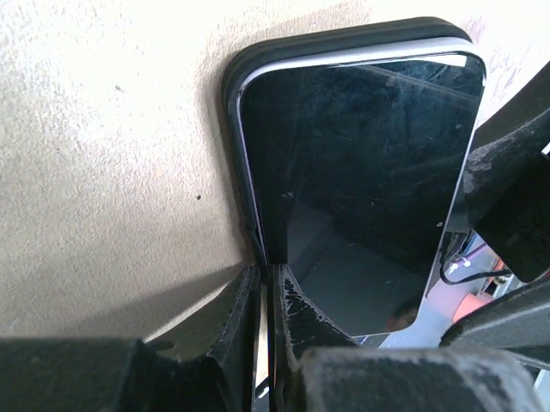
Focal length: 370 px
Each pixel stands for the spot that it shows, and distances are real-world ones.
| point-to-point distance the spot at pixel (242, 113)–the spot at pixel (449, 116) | 7 centimeters |
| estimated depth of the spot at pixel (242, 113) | 11 centimeters |
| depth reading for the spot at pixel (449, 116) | 12 centimeters |
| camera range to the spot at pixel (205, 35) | 10 centimeters |
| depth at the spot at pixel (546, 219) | 17 centimeters |
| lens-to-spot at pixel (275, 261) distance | 15 centimeters |
